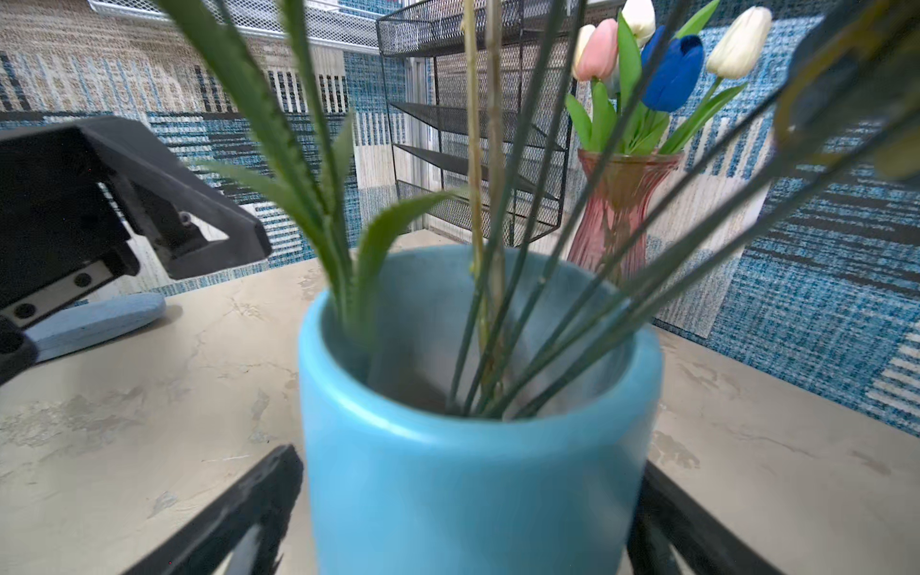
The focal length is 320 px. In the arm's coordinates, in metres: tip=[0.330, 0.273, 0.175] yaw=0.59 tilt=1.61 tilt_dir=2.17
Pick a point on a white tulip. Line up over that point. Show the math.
White tulip: at (733, 58)
Spot straight below the gripper: below the picture
Offset right in the picture ≈ 0.219 m
Offset up in the picture ≈ 0.235 m
Picture right, in the arm's axes = (cos(yaw), sin(yaw)) = (cos(0.59), sin(0.59)) = (0.831, 0.556)
Picture up, in the arm's axes = (-sin(yaw), cos(yaw)) = (-0.556, 0.831)
Move = offset right · picture right + offset up · picture up = 0.219 · (0.831, 0.556) + 0.235 · (-0.556, 0.831) = (0.051, 0.317) m
New position = tip + move = (0.330, 0.273) + (0.051, 0.317) = (0.381, 0.590) m
Distance to move = √(0.051² + 0.317²) = 0.321 m
Lined up to begin with (within 0.02 m)? 0.321 ≥ 0.02, so no
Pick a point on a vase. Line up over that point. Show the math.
Vase: at (634, 176)
Spot straight below the gripper: below the picture
Offset right in the picture ≈ 0.172 m
Offset up in the picture ≈ 0.255 m
Picture right, in the arm's axes = (cos(yaw), sin(yaw)) = (cos(0.59), sin(0.59)) = (0.831, 0.556)
Picture up, in the arm's axes = (-sin(yaw), cos(yaw)) = (-0.556, 0.831)
Move = offset right · picture right + offset up · picture up = 0.172 · (0.831, 0.556) + 0.255 · (-0.556, 0.831) = (0.001, 0.308) m
New position = tip + move = (0.330, 0.273) + (0.001, 0.308) = (0.331, 0.581) m
Distance to move = √(0.001² + 0.308²) = 0.308 m
Lined up to begin with (within 0.02 m)? 0.308 ≥ 0.02, so no
